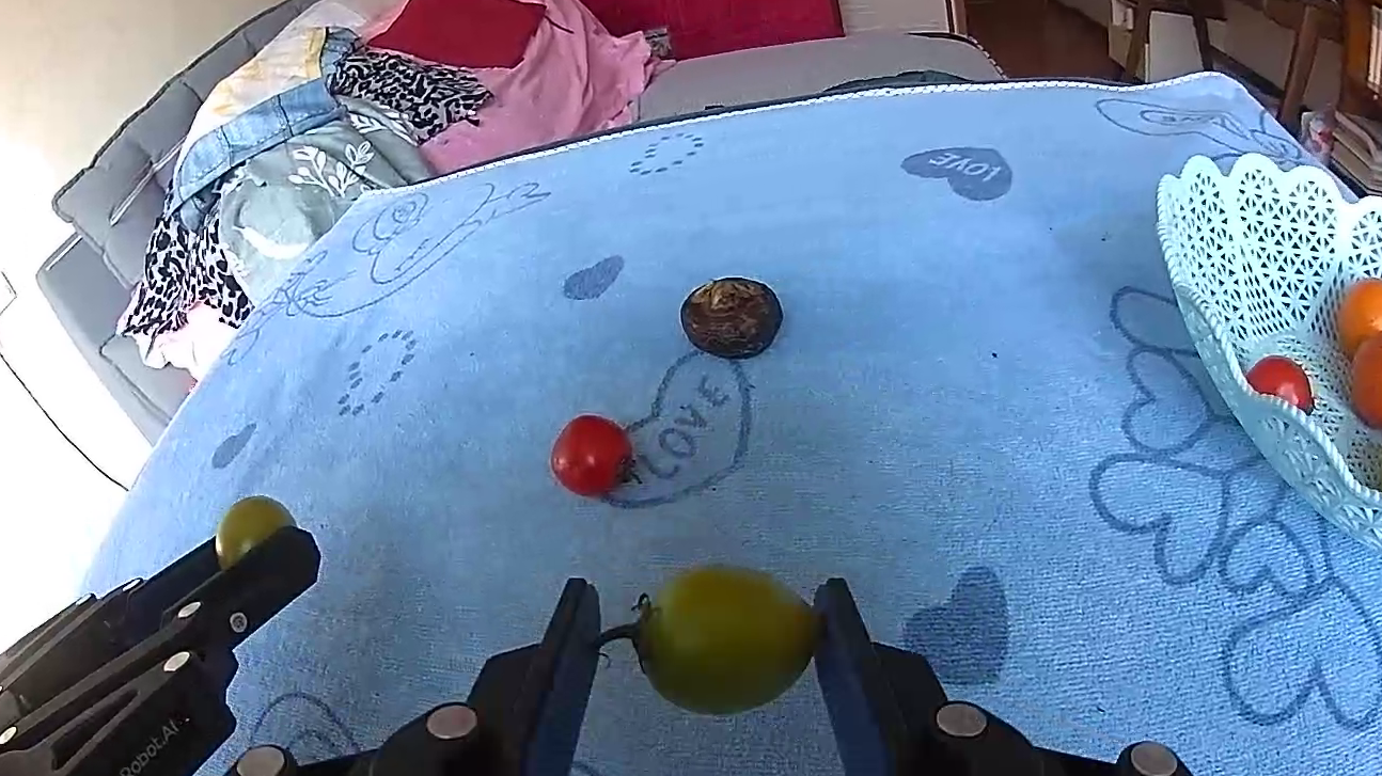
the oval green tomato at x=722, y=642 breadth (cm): 3
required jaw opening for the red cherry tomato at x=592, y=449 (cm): 3
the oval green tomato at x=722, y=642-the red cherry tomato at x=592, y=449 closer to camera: oval green tomato
